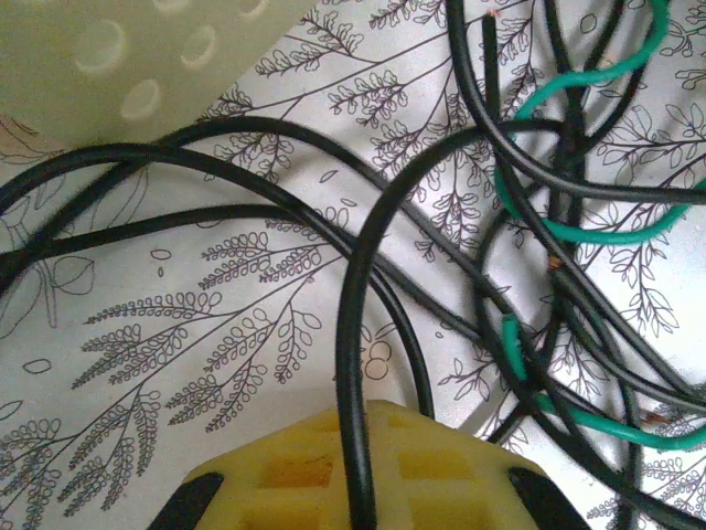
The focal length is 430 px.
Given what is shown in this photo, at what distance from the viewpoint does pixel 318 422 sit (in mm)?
80

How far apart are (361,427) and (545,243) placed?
6.4cm

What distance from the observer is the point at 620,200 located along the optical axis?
0.296 ft

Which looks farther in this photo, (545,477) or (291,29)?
(291,29)

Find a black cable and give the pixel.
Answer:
(349, 353)

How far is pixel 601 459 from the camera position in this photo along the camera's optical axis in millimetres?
95

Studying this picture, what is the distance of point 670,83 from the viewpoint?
113mm

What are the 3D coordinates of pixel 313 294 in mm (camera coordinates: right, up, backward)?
(-10, -6, -98)

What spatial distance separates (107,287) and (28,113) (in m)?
0.043

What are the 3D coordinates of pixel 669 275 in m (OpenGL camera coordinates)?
(0.078, -0.002, -0.106)

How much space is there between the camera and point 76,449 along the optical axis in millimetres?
89

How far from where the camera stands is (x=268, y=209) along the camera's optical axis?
9.9 centimetres

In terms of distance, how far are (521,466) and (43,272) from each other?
4.03 inches

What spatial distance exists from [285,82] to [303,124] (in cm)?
1.2

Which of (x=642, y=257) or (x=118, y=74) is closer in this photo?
(x=118, y=74)

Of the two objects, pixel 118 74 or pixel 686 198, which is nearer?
pixel 118 74

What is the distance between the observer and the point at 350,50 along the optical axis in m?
0.107

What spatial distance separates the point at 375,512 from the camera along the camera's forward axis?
54 millimetres
